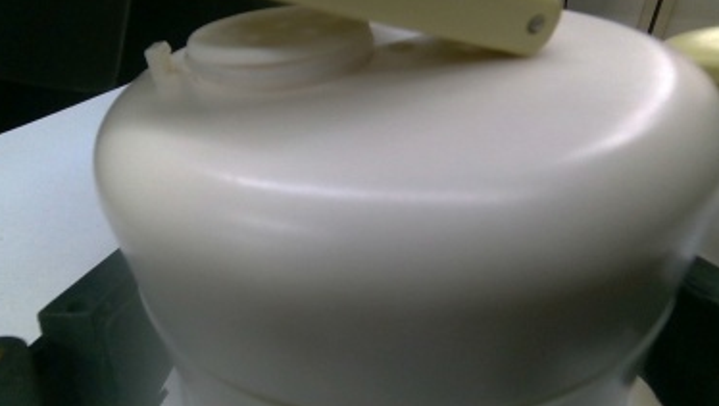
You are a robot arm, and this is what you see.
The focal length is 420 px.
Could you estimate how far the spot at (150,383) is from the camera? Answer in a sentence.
It's roughly 71 mm from the lens.
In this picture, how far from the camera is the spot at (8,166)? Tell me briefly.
Close to 294 mm.
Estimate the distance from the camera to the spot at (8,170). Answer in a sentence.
Its depth is about 288 mm.
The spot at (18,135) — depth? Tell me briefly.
341 mm.
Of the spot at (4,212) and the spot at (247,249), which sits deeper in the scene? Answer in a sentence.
The spot at (4,212) is deeper.
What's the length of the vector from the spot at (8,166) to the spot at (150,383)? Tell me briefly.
Just about 317 mm.
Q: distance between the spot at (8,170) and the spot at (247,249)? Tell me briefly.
Somewhere around 342 mm.
